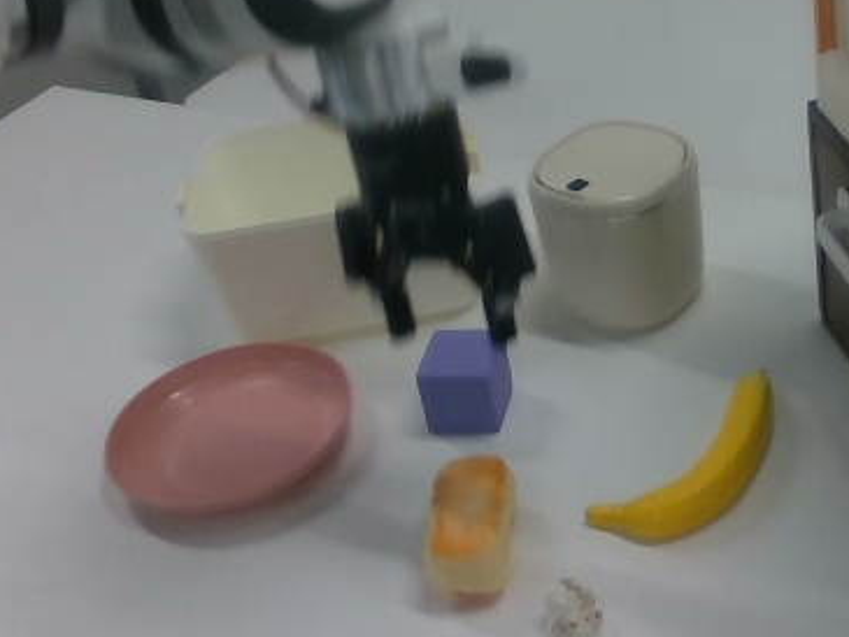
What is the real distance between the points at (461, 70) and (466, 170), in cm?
6.9
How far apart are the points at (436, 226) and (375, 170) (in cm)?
5.4
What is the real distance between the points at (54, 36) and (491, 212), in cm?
27.3
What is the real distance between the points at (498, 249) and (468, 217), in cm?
3.3
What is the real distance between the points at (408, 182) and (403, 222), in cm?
4.9
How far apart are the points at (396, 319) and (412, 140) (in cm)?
15.0
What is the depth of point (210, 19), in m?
0.79
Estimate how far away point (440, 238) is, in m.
0.91
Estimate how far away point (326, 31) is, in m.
0.81
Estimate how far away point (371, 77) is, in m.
0.86
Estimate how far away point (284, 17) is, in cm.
77.7
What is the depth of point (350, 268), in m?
0.97
